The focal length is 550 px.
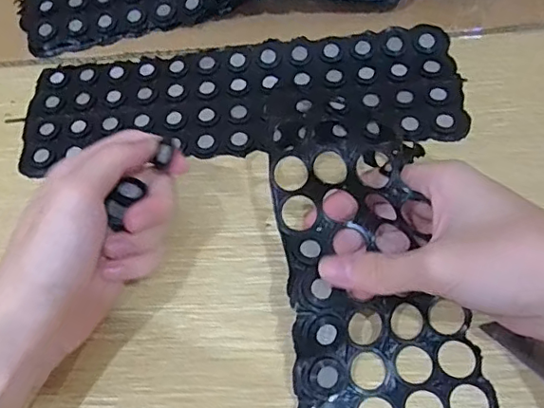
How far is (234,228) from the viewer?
337 mm

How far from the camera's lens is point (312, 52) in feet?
1.305

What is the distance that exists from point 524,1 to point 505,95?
8.5cm

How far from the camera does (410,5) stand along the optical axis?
15.97 inches

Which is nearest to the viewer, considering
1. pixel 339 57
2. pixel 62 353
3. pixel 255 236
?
pixel 62 353

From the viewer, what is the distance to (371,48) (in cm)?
39.4

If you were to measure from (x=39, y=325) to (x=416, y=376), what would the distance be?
0.611 ft

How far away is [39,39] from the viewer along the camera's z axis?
41.5 centimetres

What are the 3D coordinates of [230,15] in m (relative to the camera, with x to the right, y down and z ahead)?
(-0.031, -0.141, 0.414)

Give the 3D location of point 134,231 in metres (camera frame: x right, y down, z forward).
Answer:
(-0.070, 0.014, 0.281)

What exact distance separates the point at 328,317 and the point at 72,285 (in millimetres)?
124

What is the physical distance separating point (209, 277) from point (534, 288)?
17.3cm

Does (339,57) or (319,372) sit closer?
(319,372)

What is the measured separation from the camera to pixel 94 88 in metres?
0.401

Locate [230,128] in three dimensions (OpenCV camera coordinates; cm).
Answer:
(-2.8, -5.1, 37.2)

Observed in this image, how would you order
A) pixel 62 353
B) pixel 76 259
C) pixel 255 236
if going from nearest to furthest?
pixel 76 259 → pixel 62 353 → pixel 255 236

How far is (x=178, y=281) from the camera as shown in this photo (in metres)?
0.322

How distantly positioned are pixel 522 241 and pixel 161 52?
290 millimetres

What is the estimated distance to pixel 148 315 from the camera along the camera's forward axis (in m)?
0.313

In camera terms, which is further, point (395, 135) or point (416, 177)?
point (395, 135)

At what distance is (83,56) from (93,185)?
7.79 inches

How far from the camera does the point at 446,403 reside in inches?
10.99
